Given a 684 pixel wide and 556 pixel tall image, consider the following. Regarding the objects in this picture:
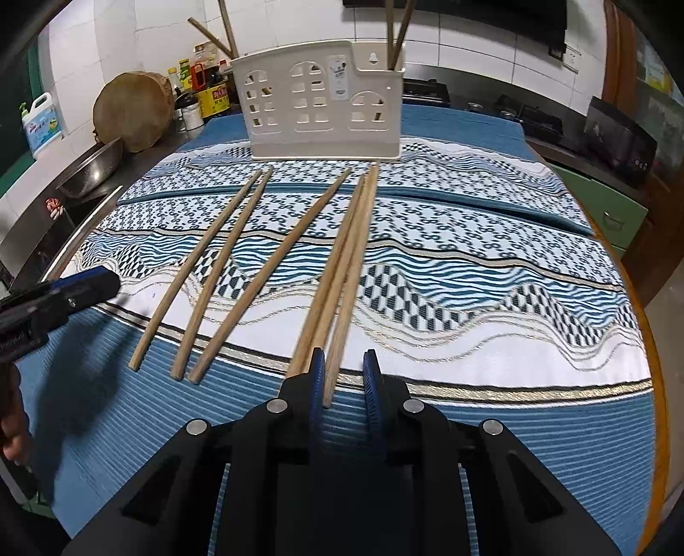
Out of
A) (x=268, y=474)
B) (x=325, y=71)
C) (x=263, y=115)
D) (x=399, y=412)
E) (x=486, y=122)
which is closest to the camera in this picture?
(x=268, y=474)

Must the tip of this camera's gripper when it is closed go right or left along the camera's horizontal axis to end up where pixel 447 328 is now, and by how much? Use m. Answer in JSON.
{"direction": "right", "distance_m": 0.061}

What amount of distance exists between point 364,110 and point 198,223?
0.206 meters

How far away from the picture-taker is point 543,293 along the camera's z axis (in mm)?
151

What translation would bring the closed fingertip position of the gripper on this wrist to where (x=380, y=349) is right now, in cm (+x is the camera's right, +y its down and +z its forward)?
(2.0, -0.5, 1.0)

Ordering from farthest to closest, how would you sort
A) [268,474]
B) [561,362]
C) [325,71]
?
[325,71]
[561,362]
[268,474]

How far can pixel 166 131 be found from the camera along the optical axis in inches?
23.13

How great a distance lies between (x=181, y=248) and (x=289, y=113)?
0.614ft

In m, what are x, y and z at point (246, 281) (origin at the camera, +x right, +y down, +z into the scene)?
(-0.065, -0.007, 0.175)

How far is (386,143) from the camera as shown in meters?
0.260

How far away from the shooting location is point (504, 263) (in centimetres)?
16.9

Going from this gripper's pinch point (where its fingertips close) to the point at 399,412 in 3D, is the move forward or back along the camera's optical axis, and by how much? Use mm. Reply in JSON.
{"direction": "back", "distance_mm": 55}

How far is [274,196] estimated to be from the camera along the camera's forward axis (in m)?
0.241

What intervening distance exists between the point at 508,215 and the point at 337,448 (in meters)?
0.240

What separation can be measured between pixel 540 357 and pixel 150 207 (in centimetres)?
42.6

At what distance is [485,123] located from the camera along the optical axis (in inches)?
13.93

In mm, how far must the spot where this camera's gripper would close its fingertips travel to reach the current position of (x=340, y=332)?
21

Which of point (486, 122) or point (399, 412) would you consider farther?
point (486, 122)

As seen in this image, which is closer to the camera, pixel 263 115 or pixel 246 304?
pixel 246 304

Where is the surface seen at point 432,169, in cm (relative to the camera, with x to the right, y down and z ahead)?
(10.0, -13.2, 25.2)

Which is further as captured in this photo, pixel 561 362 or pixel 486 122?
pixel 486 122

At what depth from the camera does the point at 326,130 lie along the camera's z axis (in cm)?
25.6

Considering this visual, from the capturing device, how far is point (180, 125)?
0.631 m

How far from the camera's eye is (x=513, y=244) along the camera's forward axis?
0.180 meters

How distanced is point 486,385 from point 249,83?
1.162ft

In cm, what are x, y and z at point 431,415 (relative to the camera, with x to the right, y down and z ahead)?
(2.7, 3.7, 7.0)

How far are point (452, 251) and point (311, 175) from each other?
16.3 cm
